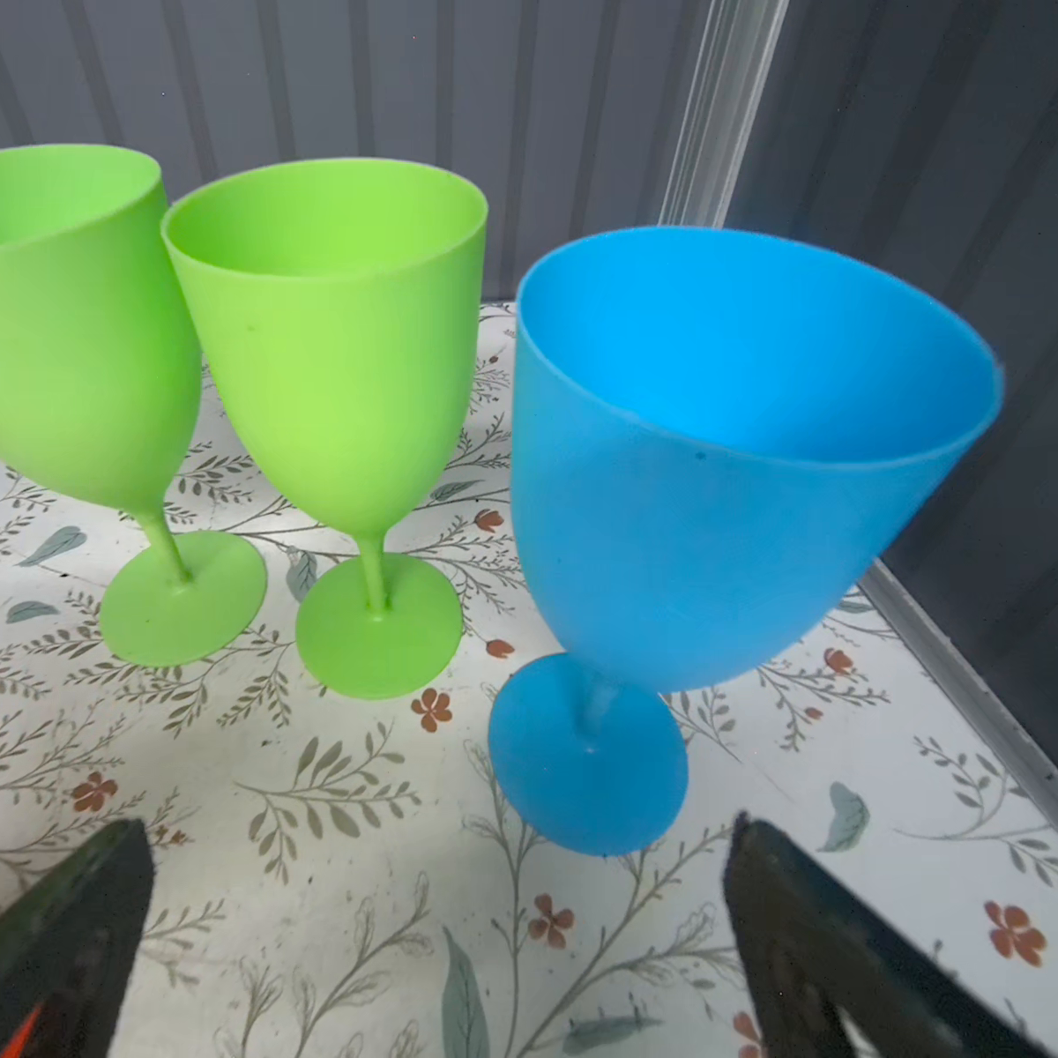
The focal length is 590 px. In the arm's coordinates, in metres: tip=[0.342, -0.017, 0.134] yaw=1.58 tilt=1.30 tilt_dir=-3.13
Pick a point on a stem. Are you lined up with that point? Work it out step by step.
Stem: pixel (155, 526)
Where the gripper would land, going straight down: (439, 1023)
Gap right in the picture ≈ -0.119 m
Gap up in the picture ≈ 0.139 m
Picture right, in the arm's axes = (cos(yaw), sin(yaw)) = (cos(1.58), sin(1.58)) = (-0.009, 1.000)
Picture up, in the arm's axes = (-sin(yaw), cos(yaw)) = (-1.000, -0.009)
Move = gap right × picture right + gap up × picture up = -0.119 × (-0.009, 1.000) + 0.139 × (-1.000, -0.009) = (-0.138, -0.120) m
Goal = tip + move = (0.342, -0.017) + (-0.138, -0.120) = (0.204, -0.137) m
Length of the move = √((-0.138)² + (-0.120)²) = 0.183 m
Lined up (within 0.02 m)? 0.183 ≥ 0.02, so no
